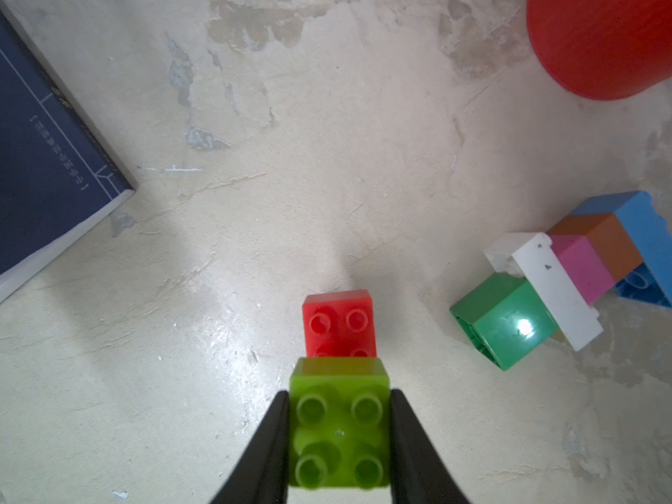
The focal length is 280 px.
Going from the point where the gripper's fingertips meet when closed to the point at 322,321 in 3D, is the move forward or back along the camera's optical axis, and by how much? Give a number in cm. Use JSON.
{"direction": "forward", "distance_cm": 3.0}

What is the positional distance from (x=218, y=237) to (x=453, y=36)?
0.19 metres

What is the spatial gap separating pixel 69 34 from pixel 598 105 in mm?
336

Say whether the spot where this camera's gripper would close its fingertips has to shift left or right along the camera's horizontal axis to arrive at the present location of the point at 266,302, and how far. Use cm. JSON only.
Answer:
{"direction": "left", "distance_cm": 4.7}

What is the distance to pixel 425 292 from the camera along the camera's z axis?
0.610ft

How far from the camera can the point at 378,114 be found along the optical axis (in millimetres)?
180

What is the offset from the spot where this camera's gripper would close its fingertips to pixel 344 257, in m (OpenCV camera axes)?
(0.003, -0.047, 0.089)

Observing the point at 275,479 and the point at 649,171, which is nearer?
the point at 275,479

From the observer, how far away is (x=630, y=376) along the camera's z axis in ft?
0.62

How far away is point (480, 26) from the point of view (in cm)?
17.8

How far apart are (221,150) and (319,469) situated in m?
0.17

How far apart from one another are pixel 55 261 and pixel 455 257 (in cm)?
25.6

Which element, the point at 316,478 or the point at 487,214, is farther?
the point at 487,214

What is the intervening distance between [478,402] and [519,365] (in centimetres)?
3.6

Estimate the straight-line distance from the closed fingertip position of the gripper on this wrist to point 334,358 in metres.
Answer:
0.02

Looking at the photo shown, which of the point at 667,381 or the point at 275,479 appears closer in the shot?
the point at 275,479

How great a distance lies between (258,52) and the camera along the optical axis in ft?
0.58

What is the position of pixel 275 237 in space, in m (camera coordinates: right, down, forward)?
(-0.039, -0.009, 0.184)

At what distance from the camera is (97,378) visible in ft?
0.61

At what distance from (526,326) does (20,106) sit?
1.025ft

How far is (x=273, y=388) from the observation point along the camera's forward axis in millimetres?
189

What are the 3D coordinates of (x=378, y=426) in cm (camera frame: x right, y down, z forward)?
(1.3, 4.9, 8.5)

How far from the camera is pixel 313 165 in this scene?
0.18 metres

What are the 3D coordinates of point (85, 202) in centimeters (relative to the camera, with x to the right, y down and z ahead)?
(-14.9, -2.8, 17.1)

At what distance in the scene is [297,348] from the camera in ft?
0.62
